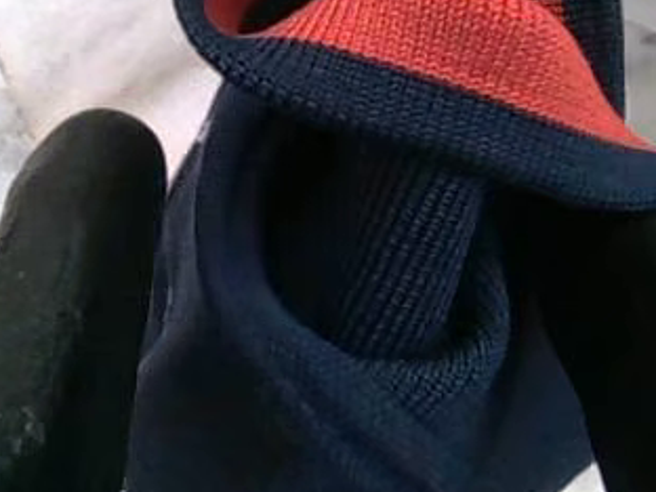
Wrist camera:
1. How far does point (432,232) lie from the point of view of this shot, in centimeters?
7.6 centimeters
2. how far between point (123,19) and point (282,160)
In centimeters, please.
98.8 centimeters
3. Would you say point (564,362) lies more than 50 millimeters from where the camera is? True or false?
True
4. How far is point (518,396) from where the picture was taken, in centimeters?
9.8 centimeters
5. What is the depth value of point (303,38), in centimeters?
7.0 centimeters
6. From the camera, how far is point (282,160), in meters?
0.086 meters
